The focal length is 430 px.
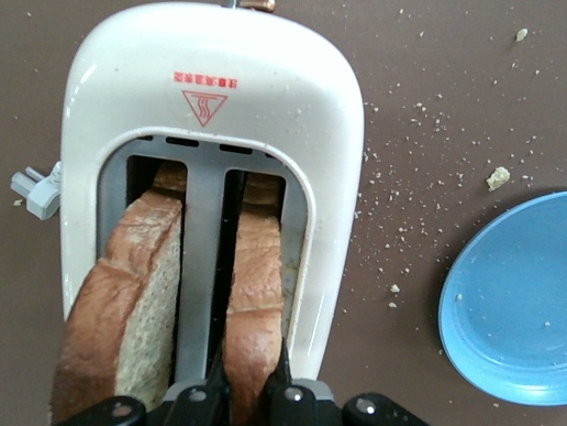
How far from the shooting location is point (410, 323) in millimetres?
380

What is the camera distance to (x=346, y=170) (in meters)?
0.174

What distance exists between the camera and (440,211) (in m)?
0.344

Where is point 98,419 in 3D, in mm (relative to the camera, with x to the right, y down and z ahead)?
(-46, 51, 106)

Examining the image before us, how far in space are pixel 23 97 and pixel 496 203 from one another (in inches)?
14.93

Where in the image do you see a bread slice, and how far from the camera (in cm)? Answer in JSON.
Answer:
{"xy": [256, 305], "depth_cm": 13.9}

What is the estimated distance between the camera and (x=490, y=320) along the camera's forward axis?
14.63 inches

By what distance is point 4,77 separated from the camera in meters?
0.316

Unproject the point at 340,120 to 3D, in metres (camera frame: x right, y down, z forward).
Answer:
(0.022, -0.036, 0.166)

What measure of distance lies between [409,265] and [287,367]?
0.804 feet

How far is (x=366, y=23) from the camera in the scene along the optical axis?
29.8cm

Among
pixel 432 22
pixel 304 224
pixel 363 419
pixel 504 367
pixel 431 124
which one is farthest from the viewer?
pixel 504 367

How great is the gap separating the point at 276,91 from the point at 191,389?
105mm

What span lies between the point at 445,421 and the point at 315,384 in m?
0.340

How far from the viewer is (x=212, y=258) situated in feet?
0.624

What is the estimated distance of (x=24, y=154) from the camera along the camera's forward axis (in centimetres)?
33.6

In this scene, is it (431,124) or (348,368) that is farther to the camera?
(348,368)

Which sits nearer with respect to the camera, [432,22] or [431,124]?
[432,22]
